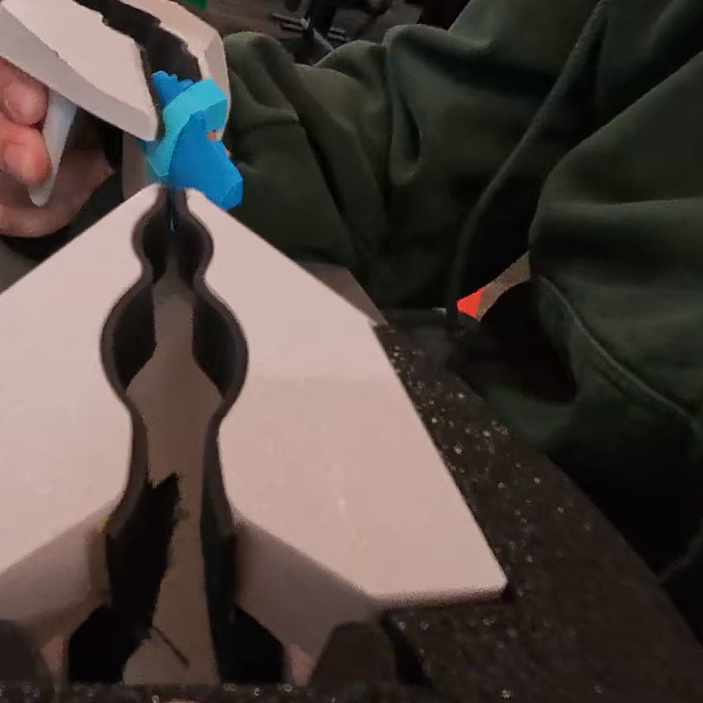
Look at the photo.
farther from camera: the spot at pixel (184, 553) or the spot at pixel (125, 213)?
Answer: spot at pixel (184, 553)
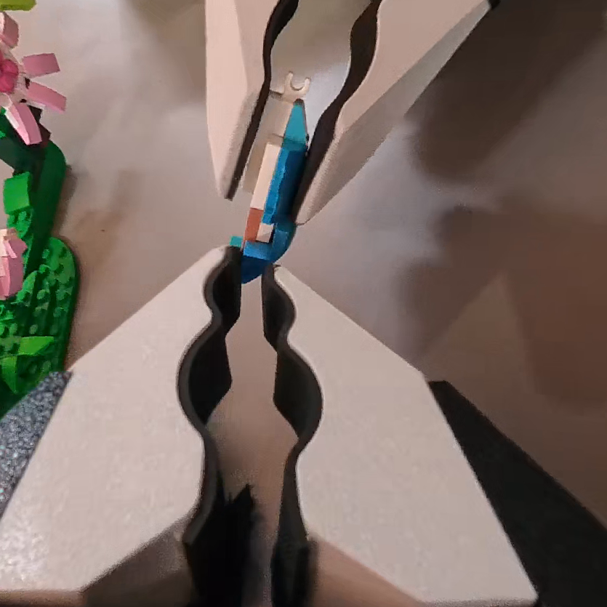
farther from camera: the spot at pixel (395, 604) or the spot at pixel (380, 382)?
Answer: spot at pixel (380, 382)
